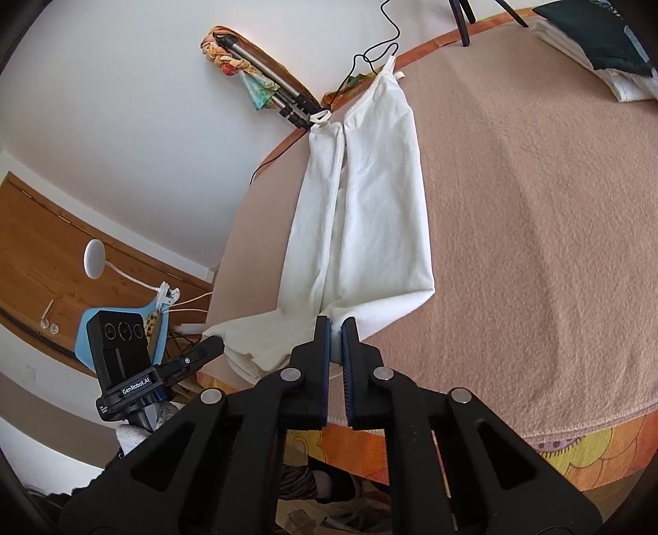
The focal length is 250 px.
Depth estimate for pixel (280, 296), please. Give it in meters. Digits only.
0.291
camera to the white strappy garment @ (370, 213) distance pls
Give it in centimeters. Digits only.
23.5
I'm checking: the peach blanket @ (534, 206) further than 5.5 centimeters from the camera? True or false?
True
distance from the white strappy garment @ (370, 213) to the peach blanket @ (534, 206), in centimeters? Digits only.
14.8
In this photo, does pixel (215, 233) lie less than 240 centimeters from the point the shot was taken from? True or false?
True
